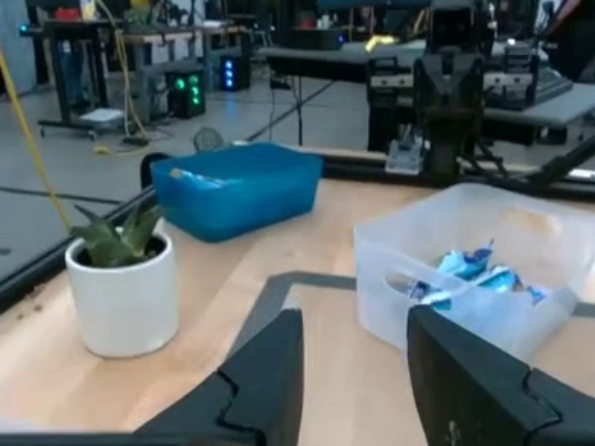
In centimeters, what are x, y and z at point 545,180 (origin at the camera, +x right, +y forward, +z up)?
(36.9, 72.6, 6.3)

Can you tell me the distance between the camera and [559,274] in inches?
18.21

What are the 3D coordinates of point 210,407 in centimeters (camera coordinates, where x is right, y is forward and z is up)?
(-1.1, 6.3, -2.4)

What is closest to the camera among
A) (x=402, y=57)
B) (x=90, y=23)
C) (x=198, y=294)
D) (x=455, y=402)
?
(x=455, y=402)

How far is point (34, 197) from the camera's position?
9.454ft

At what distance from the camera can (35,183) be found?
120.00 inches

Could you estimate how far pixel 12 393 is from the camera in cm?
33.3

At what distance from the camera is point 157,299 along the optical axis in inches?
14.45

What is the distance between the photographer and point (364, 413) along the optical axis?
0.32 m

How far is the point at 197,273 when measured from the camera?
49.5 centimetres

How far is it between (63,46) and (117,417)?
4.48 m

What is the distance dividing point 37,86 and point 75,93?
0.84 meters

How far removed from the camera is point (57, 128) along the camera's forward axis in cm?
435.5

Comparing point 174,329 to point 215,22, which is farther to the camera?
point 215,22

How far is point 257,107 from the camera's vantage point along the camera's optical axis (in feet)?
15.42

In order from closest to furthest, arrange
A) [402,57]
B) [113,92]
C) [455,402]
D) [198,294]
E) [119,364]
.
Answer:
[455,402]
[119,364]
[198,294]
[402,57]
[113,92]

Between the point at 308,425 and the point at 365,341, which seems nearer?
the point at 308,425

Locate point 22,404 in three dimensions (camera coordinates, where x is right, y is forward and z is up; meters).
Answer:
(-0.183, 0.324, -0.120)

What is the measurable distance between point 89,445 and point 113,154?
391.2 cm

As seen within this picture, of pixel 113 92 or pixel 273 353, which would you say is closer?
pixel 273 353

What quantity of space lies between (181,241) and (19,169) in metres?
3.22

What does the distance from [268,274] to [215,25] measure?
4.74m

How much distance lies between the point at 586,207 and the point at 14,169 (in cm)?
345.2
